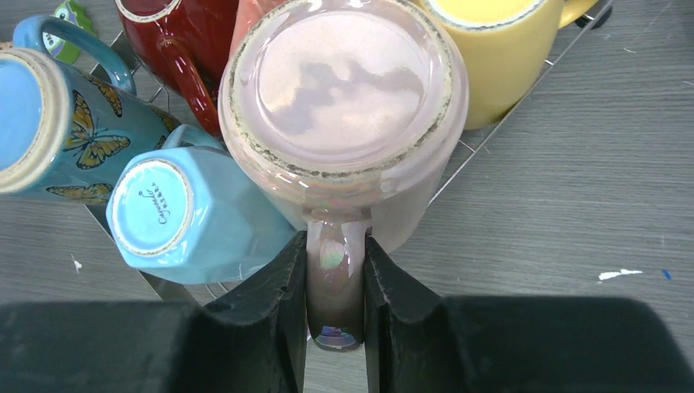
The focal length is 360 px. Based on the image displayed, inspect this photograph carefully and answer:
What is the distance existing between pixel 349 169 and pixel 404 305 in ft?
0.148

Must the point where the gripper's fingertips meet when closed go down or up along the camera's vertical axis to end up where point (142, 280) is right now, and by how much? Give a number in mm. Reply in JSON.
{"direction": "down", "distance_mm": 62}

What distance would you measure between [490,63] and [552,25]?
3.5cm

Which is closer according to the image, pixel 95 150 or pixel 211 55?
pixel 95 150

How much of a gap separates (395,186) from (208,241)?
0.100m

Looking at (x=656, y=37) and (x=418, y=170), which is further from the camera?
(x=656, y=37)

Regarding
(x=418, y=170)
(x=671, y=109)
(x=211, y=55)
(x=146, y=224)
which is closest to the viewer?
(x=418, y=170)

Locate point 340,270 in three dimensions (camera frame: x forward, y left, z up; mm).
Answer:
(115, 1, -23)

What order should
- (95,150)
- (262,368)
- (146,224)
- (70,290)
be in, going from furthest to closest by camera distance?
(70,290)
(95,150)
(146,224)
(262,368)

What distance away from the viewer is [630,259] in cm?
25.2

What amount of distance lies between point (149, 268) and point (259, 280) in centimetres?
10.2

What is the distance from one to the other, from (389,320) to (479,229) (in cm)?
23.7

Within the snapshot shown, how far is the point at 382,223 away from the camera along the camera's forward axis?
0.131 metres

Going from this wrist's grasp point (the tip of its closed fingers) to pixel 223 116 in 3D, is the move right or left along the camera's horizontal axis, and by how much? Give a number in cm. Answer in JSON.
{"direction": "left", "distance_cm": 3.6}

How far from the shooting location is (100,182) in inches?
8.68

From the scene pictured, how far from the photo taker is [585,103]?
26.8cm

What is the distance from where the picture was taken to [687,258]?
0.801 ft

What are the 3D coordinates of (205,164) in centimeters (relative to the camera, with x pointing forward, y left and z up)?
(17.1, 6.6, 1.8)

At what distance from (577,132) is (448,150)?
0.709ft

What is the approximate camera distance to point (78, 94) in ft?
0.640

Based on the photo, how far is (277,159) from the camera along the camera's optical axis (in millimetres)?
109

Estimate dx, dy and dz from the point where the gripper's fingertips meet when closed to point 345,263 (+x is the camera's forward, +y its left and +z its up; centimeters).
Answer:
(-3.4, -0.4, -0.2)

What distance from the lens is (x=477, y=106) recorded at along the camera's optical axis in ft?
0.636

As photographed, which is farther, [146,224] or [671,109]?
[671,109]

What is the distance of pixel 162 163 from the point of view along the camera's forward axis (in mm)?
169

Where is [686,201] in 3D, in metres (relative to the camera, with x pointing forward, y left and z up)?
(0.247, -0.242, 0.000)

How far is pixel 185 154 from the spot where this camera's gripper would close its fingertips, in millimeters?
85
